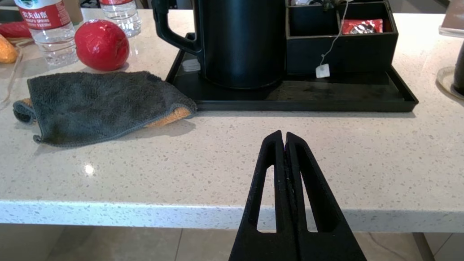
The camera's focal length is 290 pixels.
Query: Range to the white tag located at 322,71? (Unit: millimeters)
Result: 454 millimeters
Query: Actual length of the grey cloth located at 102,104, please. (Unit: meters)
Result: 0.24 meters
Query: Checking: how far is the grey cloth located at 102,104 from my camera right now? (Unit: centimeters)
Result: 36 centimeters
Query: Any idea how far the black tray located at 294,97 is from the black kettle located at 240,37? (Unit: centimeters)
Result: 11 centimeters
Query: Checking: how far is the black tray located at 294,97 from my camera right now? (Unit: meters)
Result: 0.41 meters
